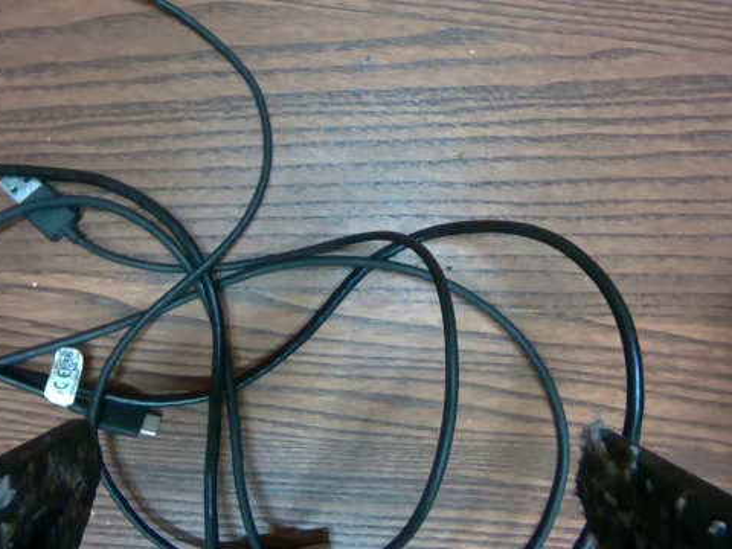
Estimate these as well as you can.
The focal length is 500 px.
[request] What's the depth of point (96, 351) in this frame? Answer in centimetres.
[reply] Around 19.3 cm.
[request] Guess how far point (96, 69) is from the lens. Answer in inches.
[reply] 7.7 in.
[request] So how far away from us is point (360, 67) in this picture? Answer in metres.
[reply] About 0.209 m.
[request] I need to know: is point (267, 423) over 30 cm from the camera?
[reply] No.
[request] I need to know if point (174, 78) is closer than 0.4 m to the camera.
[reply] Yes.
